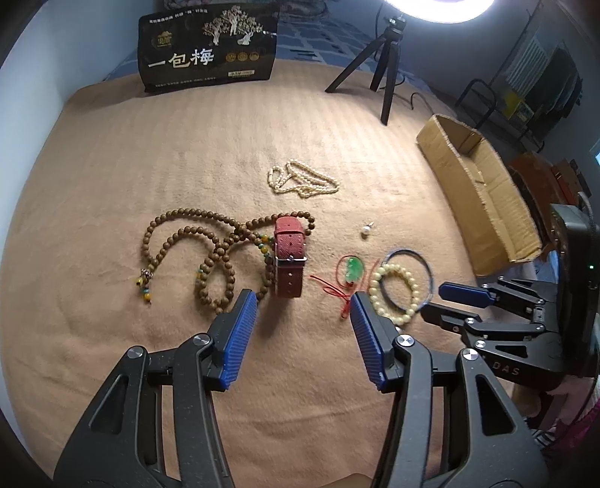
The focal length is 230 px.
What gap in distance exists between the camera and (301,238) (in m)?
0.16

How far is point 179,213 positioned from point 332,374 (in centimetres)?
20.6

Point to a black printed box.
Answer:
(208, 45)

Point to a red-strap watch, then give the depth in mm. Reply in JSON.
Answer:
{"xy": [289, 259], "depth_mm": 152}

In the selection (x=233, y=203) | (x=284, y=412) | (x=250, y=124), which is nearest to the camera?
(x=284, y=412)

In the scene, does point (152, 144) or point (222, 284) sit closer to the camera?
point (222, 284)

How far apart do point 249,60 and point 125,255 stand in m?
0.35

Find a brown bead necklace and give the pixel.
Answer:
(188, 231)

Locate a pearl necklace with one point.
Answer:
(304,182)

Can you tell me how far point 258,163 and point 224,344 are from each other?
0.720 ft

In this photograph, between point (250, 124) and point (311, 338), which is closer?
point (311, 338)

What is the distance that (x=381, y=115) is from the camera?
0.35 meters

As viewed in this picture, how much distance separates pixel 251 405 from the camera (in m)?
0.15

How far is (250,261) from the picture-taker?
200 millimetres

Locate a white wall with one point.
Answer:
(33, 75)

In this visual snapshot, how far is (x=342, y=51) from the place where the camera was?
557 mm

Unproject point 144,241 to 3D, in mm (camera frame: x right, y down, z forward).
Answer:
(-146, 4, 181)

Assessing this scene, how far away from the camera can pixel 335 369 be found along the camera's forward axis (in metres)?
0.17

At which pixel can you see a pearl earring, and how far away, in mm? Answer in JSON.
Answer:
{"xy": [365, 231], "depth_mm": 234}

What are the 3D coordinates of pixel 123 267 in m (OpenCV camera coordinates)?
(-0.167, 0.029, 0.170)

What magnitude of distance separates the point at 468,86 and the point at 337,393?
2146mm

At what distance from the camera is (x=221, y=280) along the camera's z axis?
0.19 metres

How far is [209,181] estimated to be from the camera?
22.8cm
